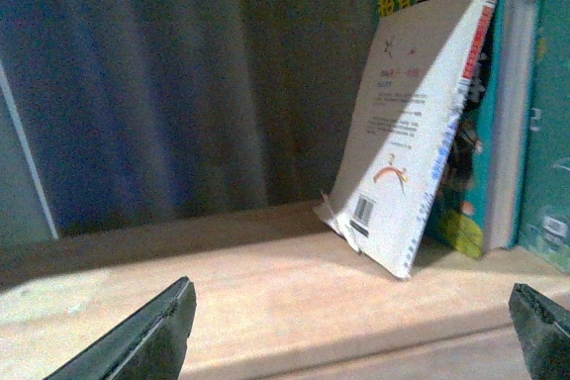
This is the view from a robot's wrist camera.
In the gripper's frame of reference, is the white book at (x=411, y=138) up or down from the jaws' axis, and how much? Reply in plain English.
For the arm to point straight at the white book at (x=411, y=138), its up/down shift in the gripper's frame is 1.2 in down.
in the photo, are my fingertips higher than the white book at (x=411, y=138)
No.
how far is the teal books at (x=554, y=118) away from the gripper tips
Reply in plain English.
The Euclidean distance from the gripper fingertips to the teal books at (x=554, y=118) is 9.6 in.
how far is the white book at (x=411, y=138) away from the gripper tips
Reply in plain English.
The Euclidean distance from the gripper fingertips to the white book at (x=411, y=138) is 8.6 in.
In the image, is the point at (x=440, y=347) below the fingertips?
Yes.
